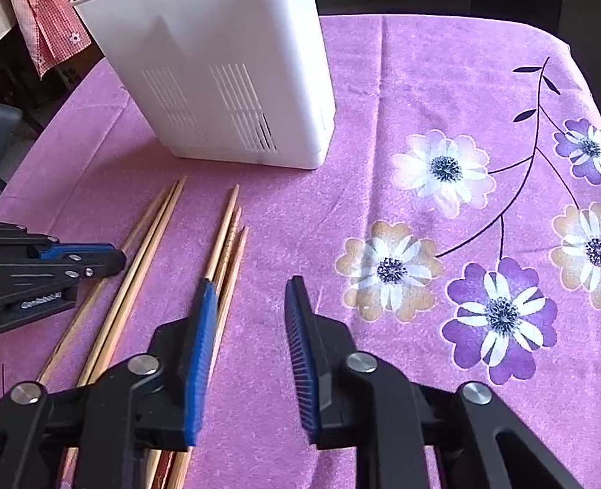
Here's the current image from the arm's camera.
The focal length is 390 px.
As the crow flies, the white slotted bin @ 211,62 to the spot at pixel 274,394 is 186 mm.
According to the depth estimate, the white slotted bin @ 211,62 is 194 mm from the camera.
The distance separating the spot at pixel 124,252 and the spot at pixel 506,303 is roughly 256 mm.
